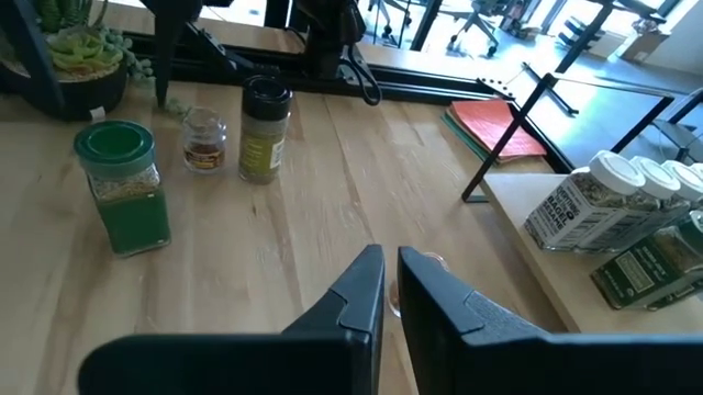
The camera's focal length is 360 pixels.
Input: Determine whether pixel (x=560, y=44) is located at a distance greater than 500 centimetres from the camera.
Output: Nope
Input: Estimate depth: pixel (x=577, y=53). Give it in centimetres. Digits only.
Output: 276.3
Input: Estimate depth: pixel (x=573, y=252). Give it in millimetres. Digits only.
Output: 384
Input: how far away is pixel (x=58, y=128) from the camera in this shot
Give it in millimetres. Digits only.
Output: 356
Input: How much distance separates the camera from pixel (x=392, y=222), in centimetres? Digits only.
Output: 40.2
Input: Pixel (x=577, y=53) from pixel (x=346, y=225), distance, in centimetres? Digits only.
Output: 316.6
